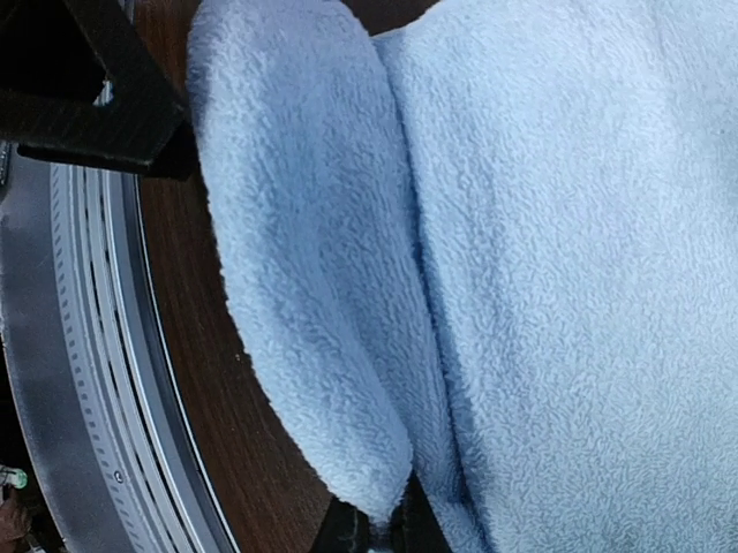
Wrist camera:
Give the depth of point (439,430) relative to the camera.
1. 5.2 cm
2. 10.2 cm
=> 2. 10.2 cm
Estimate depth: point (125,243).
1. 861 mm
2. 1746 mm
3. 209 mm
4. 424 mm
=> 3. 209 mm
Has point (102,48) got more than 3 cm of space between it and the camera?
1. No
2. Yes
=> 2. Yes
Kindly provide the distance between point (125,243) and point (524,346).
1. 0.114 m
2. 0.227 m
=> 2. 0.227 m
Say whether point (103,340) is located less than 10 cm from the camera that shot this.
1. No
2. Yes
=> 1. No
